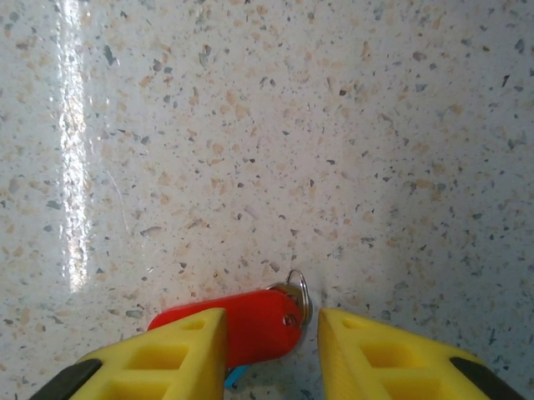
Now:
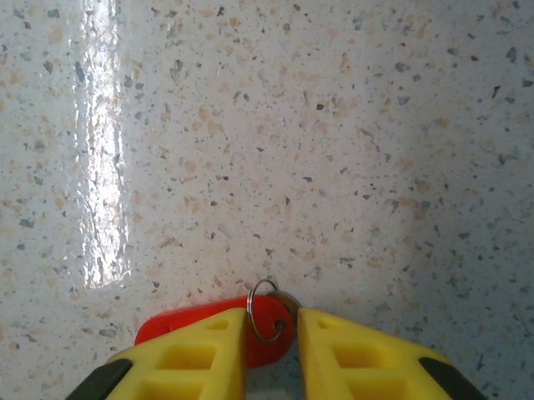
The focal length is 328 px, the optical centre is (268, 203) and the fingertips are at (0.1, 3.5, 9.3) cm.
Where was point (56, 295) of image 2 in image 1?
[83, 276]
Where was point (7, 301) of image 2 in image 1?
[33, 283]
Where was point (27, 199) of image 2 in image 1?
[54, 181]
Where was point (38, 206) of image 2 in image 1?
[66, 187]
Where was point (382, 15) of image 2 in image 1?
[401, 6]
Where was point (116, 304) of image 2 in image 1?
[143, 285]
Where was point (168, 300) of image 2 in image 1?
[195, 280]
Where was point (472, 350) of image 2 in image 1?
[485, 325]
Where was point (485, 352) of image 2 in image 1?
[496, 327]
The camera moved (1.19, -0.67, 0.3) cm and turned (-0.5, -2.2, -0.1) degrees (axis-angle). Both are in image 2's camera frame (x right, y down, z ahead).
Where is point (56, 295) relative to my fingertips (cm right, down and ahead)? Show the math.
In image 1: (83, 276)
Lens distortion: small
With the camera's turn undone = (83, 276) rotated by (0.5, 2.2, 0.1) degrees = (99, 271)
Disparity in x = 99 - 56 = 43 px
Pixels from centre = 99 - 268 = -169 px
Depth = (focal length × move right - pixels from centre × move ahead) / disparity = (328 × 1.19 - (-169) × 0.3) / 43 = (390.32 - (-50.7)) / 43 = 441.02 / 43 = 10.3 cm
Right of the camera = (x - centre x) × depth / focal length = (56 - 268) × 10.3 / 328 = -6.7 cm
Down from the camera = (y - centre y) × depth / focal length = (295 - 203) × 10.3 / 328 = 2.9 cm
Offset = (right, down, depth) - fingertips = (-6.7, 2.9, 10.3) - (0.1, 3.5, 9.3) = (-6.8, -0.6, 1.0) cm
Between the fingers? no
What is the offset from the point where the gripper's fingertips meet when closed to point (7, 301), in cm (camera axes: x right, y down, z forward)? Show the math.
In image 1: (33, 283)
Lens distortion: small
With the camera's turn undone = (33, 283) rotated by (0.5, 2.2, 0.1) degrees = (52, 278)
Disparity in x = 52 - 7 = 45 px
Pixels from centre = 52 - 268 = -216 px
Depth = (focal length × move right - pixels from centre × move ahead) / disparity = (328 × 1.19 - (-216) × 0.3) / 45 = (390.32 - (-64.8)) / 45 = 455.12 / 45 = 10.1 cm
Right of the camera ≈ -8.2 cm
Down from the camera ≈ 3.1 cm
Offset = (right, down, depth) - fingertips = (-8.2, 3.1, 10.1) - (0.1, 3.5, 9.3) = (-8.3, -0.4, 0.8) cm
Between the fingers? no
